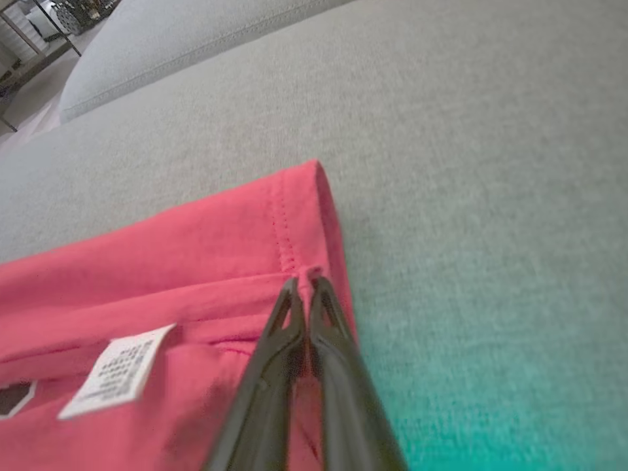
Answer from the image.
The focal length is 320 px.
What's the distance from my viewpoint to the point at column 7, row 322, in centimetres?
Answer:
approximately 13.6 centimetres
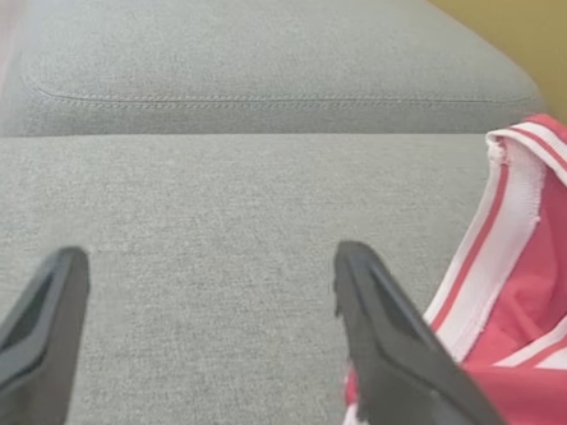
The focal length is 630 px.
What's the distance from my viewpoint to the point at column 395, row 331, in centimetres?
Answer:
approximately 8.9 centimetres
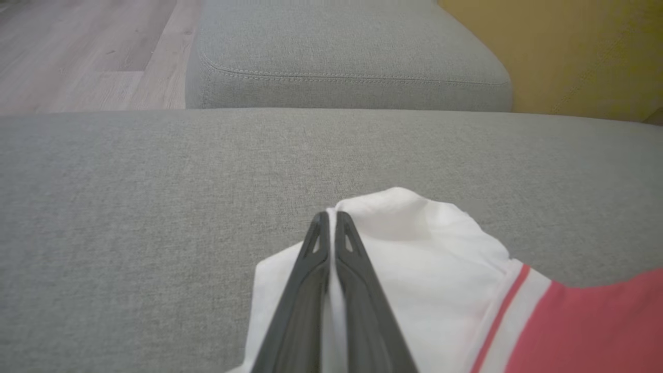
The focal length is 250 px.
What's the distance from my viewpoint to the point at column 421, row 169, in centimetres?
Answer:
approximately 18.7 centimetres
